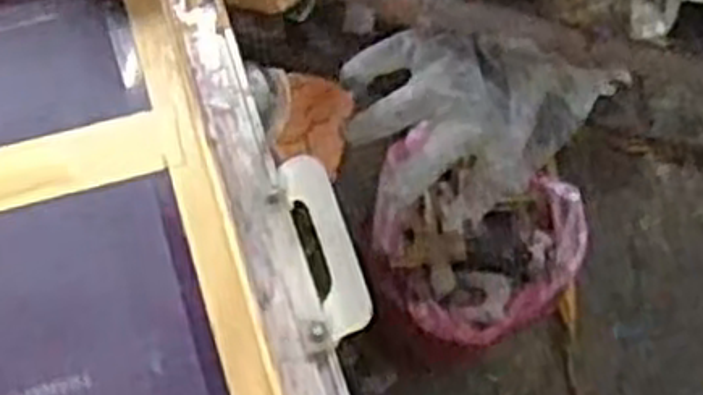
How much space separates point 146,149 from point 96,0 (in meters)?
0.118

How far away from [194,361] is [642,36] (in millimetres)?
369

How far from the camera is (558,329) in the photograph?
1.472 meters

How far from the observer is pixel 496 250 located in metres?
1.235

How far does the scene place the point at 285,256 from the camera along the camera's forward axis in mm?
725

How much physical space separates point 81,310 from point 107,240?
4.9cm

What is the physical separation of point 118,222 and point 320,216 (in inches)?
5.64

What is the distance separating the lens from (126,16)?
31.25 inches

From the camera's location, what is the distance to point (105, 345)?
2.374ft

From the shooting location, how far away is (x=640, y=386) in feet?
4.880

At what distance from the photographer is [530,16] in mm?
771

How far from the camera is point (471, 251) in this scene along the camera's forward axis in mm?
1239

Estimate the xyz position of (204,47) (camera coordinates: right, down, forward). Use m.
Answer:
(-0.102, -0.103, 0.774)

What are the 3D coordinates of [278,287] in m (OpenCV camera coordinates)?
(-0.046, 0.056, 0.717)

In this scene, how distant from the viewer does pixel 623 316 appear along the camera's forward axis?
4.954 feet

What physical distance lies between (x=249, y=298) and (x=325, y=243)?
6.6cm

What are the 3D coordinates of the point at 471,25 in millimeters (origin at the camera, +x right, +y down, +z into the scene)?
(81, -117, 773)
